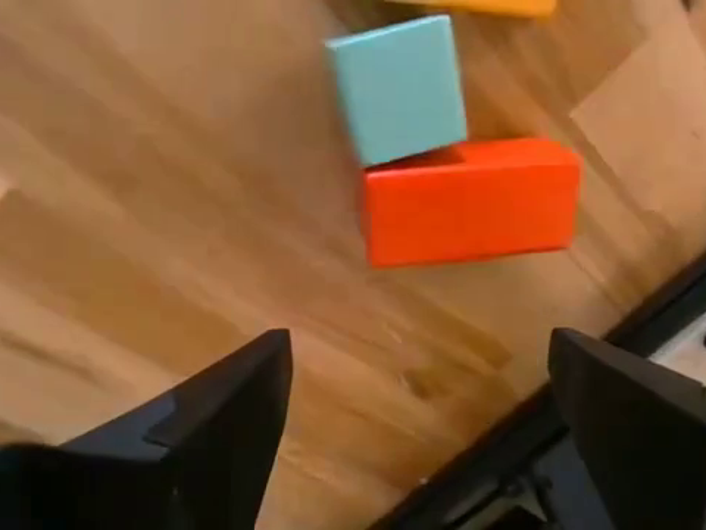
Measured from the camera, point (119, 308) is 7 in away.
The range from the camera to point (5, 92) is 5 in.
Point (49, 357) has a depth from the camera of 7 in.
